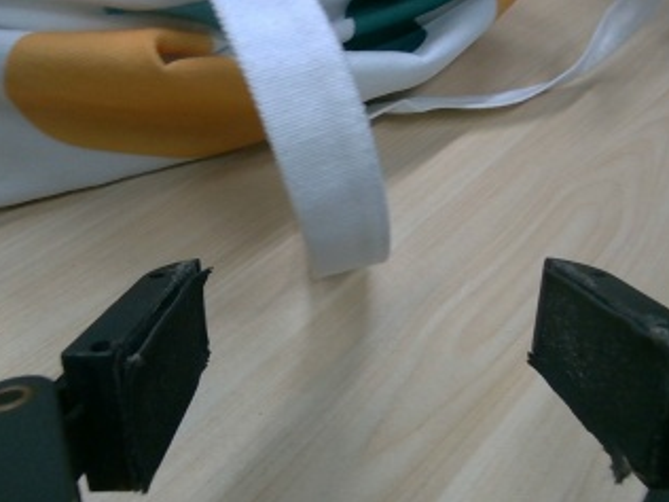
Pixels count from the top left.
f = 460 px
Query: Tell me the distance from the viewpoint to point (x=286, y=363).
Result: 14.9 centimeters
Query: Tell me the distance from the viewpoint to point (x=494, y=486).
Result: 13.2 centimeters
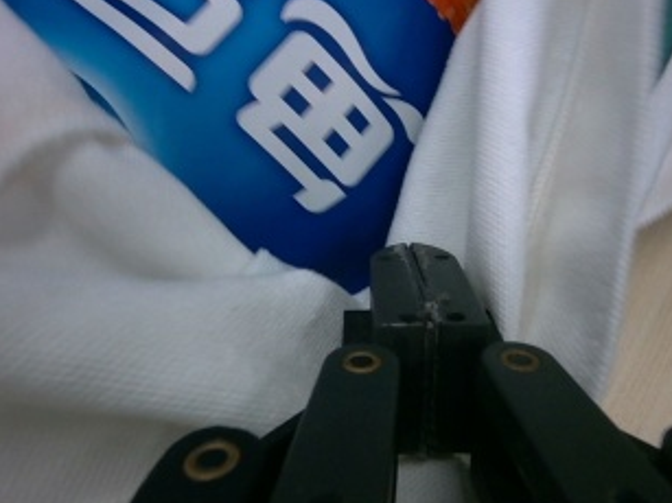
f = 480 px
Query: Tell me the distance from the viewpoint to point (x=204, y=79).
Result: 10.1 centimeters
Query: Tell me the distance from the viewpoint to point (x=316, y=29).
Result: 10.3 centimeters
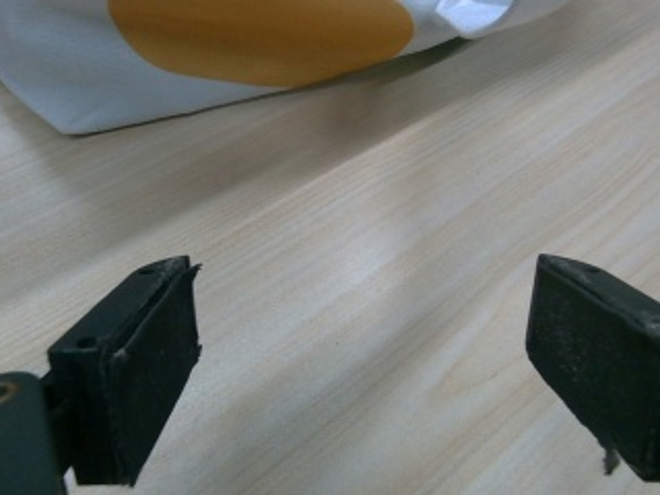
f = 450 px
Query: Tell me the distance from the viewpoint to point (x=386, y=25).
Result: 16.7 centimeters
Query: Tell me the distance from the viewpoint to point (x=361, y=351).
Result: 13.5 centimeters
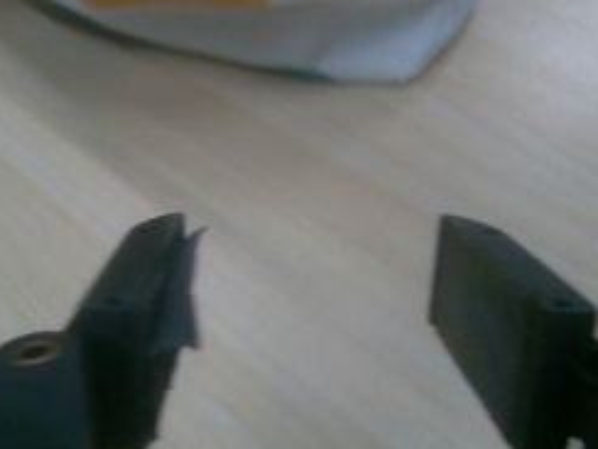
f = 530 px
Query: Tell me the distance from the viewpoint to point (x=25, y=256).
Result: 17.6 centimeters
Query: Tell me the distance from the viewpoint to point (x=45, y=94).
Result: 22.2 centimeters
